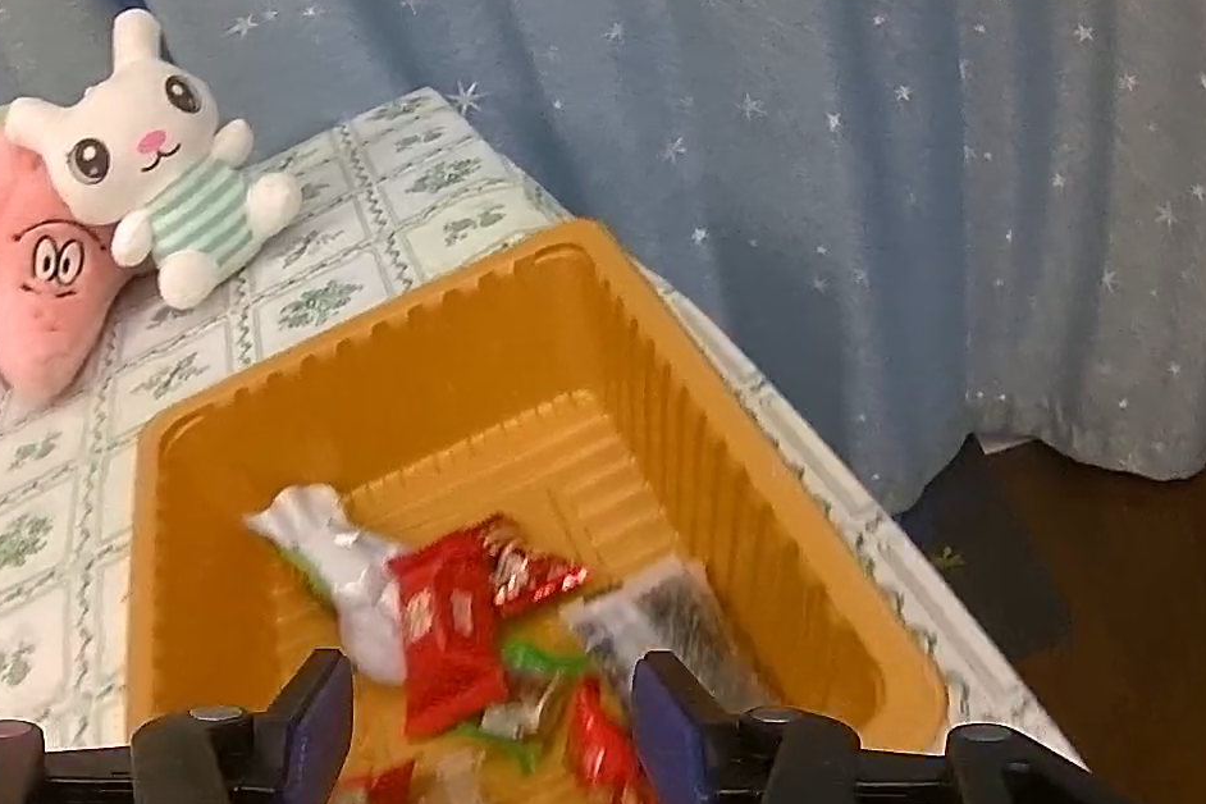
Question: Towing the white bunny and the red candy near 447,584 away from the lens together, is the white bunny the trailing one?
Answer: no

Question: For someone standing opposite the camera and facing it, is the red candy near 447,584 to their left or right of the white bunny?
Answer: left

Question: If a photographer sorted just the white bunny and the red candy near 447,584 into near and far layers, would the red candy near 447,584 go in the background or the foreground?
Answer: the foreground

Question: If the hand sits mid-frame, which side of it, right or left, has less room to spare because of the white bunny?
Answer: left

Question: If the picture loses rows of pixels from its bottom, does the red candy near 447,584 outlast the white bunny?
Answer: no

